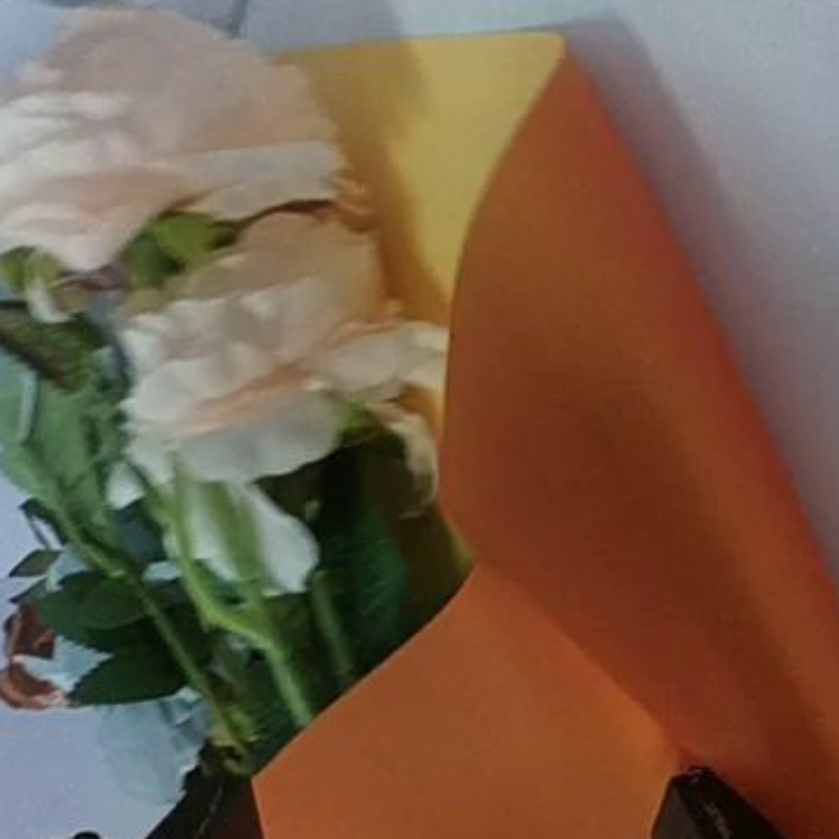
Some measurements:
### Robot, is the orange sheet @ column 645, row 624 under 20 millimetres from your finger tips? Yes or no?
no

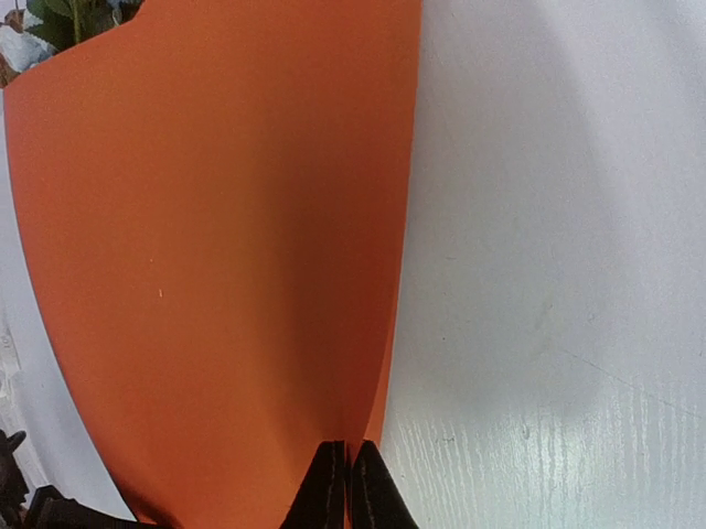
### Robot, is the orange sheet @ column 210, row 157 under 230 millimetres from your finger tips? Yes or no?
yes

